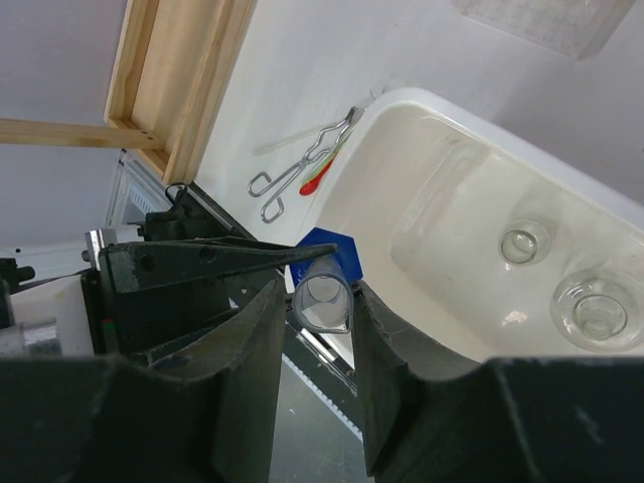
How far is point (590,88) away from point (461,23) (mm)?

150 mm

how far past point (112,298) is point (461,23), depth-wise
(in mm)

258 mm

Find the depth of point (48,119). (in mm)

701 mm

